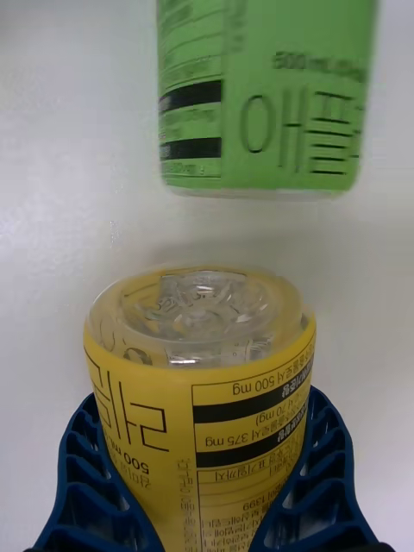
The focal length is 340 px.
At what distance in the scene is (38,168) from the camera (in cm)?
12.8

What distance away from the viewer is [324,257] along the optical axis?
6.53 inches

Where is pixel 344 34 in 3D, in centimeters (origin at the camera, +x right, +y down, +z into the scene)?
(3.3, -5.7, 7.9)

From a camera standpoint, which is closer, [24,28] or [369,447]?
[24,28]

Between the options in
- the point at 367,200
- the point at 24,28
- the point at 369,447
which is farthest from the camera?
the point at 369,447

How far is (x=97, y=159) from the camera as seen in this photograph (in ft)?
0.431

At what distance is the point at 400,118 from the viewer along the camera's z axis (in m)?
0.155

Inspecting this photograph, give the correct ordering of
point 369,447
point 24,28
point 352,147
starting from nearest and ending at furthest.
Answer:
point 352,147, point 24,28, point 369,447

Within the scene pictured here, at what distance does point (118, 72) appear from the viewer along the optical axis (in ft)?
0.410

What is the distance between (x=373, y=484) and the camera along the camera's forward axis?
0.722ft

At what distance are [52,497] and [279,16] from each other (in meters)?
0.215

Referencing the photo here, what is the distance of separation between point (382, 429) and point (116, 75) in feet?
0.778

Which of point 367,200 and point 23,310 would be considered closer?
point 23,310

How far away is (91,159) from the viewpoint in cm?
13.1

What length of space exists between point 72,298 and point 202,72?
0.336ft

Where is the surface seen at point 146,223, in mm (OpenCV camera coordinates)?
(-25, -22, 142)

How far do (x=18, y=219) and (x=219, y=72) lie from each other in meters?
0.095

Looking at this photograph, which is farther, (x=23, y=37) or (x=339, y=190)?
(x=23, y=37)

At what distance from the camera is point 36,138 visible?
0.410 ft

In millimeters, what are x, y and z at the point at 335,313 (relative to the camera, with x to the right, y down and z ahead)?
(67, 19, 176)

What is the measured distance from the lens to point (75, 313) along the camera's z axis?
14.6 cm

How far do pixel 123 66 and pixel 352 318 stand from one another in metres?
0.158

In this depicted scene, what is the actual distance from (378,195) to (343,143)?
0.089 metres
